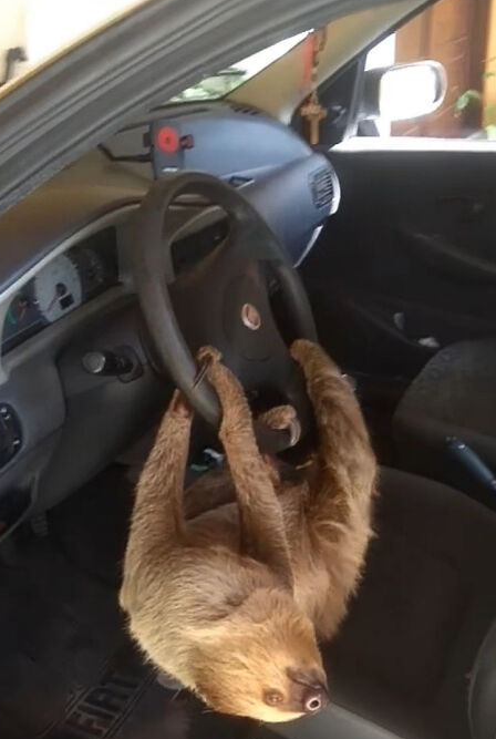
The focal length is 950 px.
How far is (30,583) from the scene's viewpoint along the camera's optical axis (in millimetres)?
2123

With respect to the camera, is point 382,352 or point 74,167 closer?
point 74,167

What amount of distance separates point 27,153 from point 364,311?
5.89 feet

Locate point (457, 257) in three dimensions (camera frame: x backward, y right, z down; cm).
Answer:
(-262, 57, -30)

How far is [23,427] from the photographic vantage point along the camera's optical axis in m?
1.58

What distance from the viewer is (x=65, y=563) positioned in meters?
2.18

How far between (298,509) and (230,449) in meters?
0.23

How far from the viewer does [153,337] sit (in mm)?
1289

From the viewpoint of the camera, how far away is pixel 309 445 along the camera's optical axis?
5.17 ft

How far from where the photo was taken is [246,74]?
8.78 ft

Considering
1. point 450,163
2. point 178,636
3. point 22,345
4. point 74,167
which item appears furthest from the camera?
point 450,163

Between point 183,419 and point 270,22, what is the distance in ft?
1.98

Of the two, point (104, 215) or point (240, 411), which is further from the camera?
point (104, 215)

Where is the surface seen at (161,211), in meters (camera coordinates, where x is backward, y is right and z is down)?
(-1.34, -0.12, -0.22)

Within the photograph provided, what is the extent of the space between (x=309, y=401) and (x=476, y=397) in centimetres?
64

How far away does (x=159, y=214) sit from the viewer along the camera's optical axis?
1.34 m

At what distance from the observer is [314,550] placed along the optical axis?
142 cm

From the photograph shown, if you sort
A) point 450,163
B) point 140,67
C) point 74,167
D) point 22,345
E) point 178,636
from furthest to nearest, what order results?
point 450,163 → point 74,167 → point 22,345 → point 178,636 → point 140,67

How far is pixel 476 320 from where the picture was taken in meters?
2.62

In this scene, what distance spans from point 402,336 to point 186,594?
62.1 inches

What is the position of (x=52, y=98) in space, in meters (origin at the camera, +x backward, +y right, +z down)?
(-1.02, -0.20, -0.28)

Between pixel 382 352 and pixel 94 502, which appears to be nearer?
pixel 94 502

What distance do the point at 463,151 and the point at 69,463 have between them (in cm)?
139
